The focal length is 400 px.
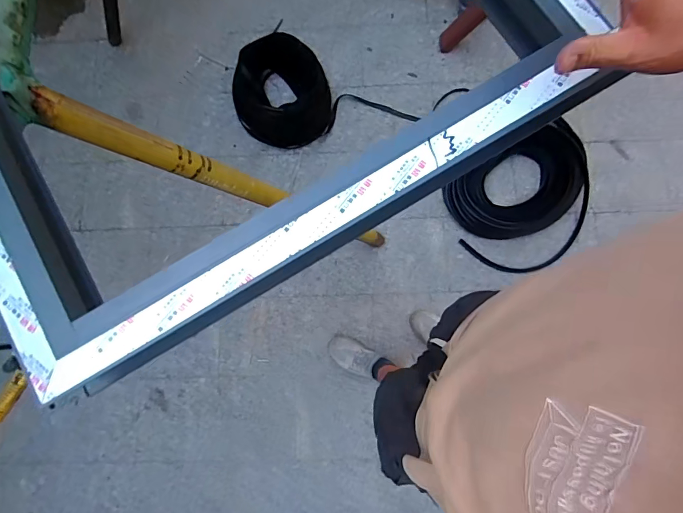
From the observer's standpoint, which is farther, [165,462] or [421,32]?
[421,32]

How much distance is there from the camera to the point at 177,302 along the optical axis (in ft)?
1.315

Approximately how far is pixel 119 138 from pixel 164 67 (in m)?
1.363

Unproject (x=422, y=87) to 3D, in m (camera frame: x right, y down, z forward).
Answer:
(0.344, -0.715, 1.705)

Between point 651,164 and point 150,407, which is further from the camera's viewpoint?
point 651,164

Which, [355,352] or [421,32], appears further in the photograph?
[421,32]

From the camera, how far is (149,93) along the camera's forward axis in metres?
1.793

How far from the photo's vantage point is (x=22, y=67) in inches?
22.57

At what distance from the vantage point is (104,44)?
6.053 ft

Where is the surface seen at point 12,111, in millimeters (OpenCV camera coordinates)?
(-457, -201, 558)

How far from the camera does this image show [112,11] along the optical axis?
1.698 metres

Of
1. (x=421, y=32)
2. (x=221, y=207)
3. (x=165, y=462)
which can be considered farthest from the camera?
(x=421, y=32)

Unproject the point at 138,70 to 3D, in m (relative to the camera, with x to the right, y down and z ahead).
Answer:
(-0.927, -0.849, 1.832)

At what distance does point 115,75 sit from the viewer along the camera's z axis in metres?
1.834

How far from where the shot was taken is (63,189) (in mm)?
1667

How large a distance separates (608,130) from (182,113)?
5.832 ft

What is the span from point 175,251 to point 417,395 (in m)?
1.291

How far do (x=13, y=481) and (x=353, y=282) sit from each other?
1.449 m

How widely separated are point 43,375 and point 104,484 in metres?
1.386

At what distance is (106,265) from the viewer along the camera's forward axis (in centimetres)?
164.6

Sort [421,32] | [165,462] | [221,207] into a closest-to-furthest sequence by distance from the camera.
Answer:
[165,462] < [221,207] < [421,32]

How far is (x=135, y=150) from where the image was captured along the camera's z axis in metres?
0.720

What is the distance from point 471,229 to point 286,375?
91.0 cm
